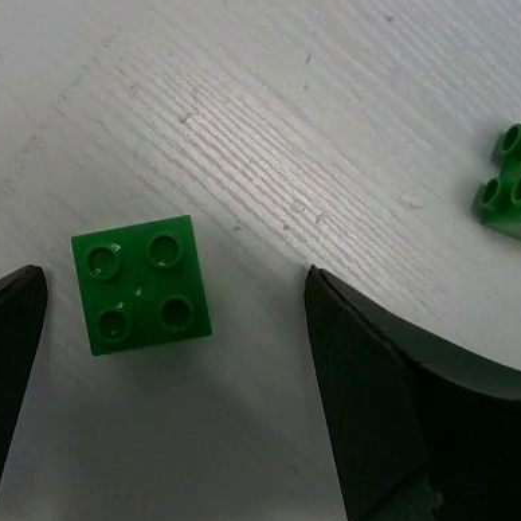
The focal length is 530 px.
(1) fingertips to the dark green four-stud lego located at [138, 271] under 1.6 inches? Write 1 for yes and 0 for no.
Solution: 1
